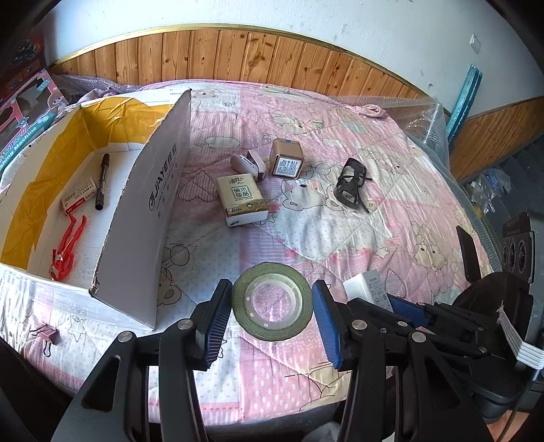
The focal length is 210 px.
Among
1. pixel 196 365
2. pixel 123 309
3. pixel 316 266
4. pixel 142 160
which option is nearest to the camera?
pixel 196 365

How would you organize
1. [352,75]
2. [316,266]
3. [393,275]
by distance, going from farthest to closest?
[352,75], [393,275], [316,266]

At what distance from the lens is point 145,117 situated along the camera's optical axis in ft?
0.878

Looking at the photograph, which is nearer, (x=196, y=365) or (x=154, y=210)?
(x=196, y=365)

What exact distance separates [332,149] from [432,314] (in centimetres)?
40.5

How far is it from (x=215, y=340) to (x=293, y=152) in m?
0.300

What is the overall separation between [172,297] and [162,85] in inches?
27.25

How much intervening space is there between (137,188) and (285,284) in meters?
0.132

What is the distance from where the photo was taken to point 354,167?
37.5 centimetres

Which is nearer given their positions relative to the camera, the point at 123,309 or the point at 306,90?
the point at 123,309

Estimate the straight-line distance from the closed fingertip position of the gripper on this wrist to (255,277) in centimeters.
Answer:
1.6

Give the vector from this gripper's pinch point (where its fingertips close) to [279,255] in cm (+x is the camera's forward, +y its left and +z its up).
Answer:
(12.6, -1.0, 0.3)

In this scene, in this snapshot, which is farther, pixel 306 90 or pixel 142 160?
pixel 306 90

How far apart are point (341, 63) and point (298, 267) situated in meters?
0.744

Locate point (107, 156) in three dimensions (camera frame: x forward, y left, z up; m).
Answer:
(0.280, 0.304, 0.137)

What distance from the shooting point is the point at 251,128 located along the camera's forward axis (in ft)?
1.384

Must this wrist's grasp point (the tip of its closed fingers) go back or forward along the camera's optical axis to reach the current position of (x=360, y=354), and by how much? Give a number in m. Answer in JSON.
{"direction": "back", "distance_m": 0.068}

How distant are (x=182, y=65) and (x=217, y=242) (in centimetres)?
65.1

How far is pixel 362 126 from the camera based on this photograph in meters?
0.594

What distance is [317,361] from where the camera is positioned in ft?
0.615

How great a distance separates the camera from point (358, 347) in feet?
0.221

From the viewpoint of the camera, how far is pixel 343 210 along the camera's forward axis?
0.332m

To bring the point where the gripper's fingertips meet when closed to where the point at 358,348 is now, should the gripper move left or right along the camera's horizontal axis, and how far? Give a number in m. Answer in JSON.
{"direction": "right", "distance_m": 0.034}

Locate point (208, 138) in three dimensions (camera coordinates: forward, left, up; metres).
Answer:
(0.371, 0.124, 0.182)

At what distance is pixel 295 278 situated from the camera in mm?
123

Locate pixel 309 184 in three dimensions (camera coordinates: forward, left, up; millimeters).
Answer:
(348, -65, 79)

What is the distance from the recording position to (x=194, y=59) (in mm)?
476
